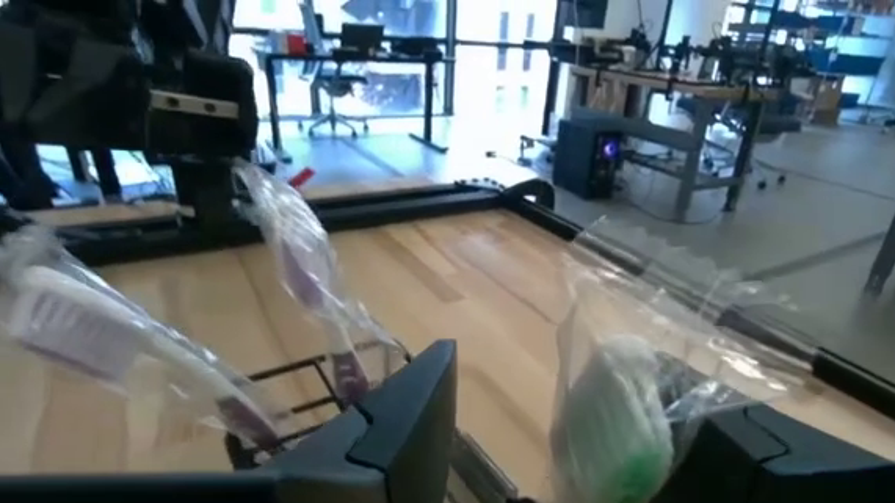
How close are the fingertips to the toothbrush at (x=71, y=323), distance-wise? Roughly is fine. about 10 centimeters
